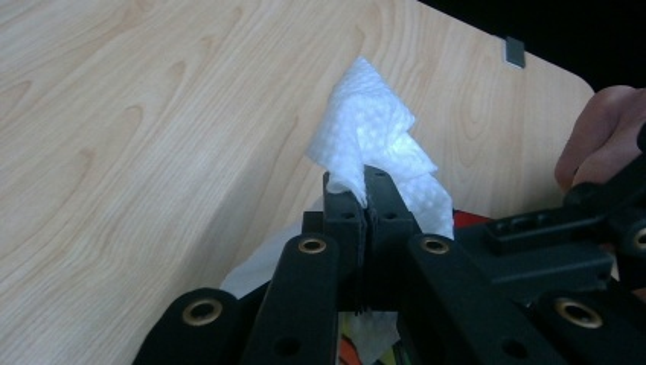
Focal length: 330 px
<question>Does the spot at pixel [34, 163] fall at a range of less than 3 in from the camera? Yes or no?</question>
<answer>No.</answer>
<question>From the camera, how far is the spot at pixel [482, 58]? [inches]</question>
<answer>13.0 in.</answer>
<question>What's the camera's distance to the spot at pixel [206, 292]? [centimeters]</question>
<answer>6.1 cm.</answer>
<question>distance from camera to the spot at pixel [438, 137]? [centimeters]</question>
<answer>26.2 cm.</answer>
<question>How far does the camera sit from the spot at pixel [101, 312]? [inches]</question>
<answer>6.1 in.</answer>
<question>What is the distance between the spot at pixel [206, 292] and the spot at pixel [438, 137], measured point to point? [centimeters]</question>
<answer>23.7 cm.</answer>
